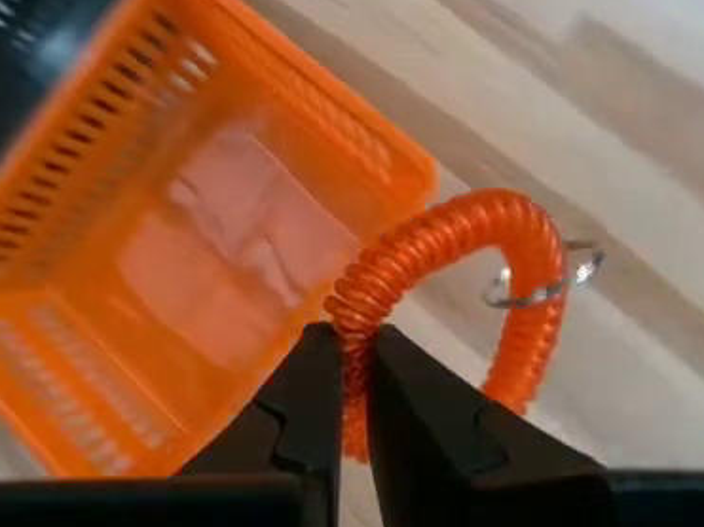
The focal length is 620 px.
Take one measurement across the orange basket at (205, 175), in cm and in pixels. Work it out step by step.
True span ~ 15.1 cm
Edges: (10, 422), (306, 57)
Apparent span = sqrt((306 - 10)**2 + (422 - 57)**2) = 470 px
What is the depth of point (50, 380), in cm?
22.3
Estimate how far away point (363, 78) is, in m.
0.228
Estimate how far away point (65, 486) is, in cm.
3.5
